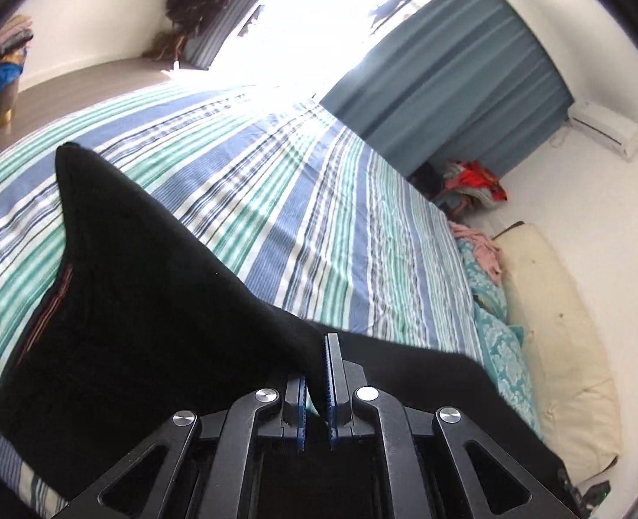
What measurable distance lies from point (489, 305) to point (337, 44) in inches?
103.56

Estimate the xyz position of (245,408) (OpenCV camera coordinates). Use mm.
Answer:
(-22, 44, 69)

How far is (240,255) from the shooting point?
0.394m

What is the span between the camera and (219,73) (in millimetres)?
790

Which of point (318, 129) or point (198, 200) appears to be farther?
point (318, 129)

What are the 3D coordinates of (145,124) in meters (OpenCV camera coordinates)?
(-0.344, -0.276, 0.402)

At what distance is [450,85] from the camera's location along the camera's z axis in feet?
5.337

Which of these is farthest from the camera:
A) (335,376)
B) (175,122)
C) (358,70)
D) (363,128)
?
(363,128)

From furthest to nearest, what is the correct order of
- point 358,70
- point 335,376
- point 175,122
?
point 358,70 > point 175,122 > point 335,376

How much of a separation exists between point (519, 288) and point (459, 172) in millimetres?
1148

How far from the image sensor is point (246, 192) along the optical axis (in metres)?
0.491

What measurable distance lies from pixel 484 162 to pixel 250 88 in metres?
2.240

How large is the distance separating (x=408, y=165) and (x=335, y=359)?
90.09 inches

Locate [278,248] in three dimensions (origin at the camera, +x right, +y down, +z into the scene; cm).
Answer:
(-7.1, -1.9, 46.2)

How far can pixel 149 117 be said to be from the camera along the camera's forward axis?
0.419m

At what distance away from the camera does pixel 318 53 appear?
2124 mm

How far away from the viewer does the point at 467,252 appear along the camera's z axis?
1.404 m

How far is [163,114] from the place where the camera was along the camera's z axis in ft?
1.494

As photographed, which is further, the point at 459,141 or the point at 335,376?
the point at 459,141

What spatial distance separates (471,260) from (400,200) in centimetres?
55.2

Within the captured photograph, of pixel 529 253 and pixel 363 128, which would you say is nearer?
pixel 529 253

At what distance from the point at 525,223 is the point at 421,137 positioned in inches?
42.41

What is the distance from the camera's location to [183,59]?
1634 mm
